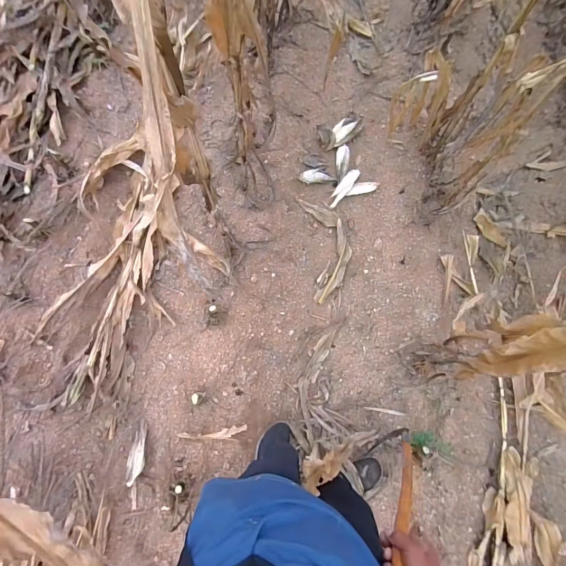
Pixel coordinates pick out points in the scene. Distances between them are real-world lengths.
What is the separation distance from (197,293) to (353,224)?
2.623 ft

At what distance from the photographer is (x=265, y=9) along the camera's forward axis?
4.709ft

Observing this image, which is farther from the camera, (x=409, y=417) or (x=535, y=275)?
(x=535, y=275)

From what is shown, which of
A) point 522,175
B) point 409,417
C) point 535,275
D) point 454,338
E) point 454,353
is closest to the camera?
point 454,353

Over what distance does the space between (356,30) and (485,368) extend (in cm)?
204.6

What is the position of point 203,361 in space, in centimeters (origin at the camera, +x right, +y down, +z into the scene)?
(-31.4, 31.0, 134.4)

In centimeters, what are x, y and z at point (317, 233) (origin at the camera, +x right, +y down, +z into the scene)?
(16.6, -23.7, 163.4)

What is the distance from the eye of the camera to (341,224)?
1.608m

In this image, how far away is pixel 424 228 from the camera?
5.076 feet

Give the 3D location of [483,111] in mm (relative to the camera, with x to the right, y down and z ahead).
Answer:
(725, -620, 1231)

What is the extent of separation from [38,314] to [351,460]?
1342 mm

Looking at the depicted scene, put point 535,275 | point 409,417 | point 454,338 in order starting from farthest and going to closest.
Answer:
point 535,275 → point 409,417 → point 454,338

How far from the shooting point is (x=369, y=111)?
6.016 ft

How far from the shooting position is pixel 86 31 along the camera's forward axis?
5.653ft

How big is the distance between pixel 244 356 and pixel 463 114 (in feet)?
4.311

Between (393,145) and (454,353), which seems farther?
(393,145)

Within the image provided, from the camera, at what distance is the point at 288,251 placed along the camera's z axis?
1.521 meters

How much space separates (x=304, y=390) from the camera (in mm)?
1420

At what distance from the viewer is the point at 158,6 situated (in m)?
0.527

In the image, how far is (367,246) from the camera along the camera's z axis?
158.6 cm

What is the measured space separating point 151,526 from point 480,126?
1.941 meters

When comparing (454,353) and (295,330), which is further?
(295,330)

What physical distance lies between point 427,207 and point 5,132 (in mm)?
1952
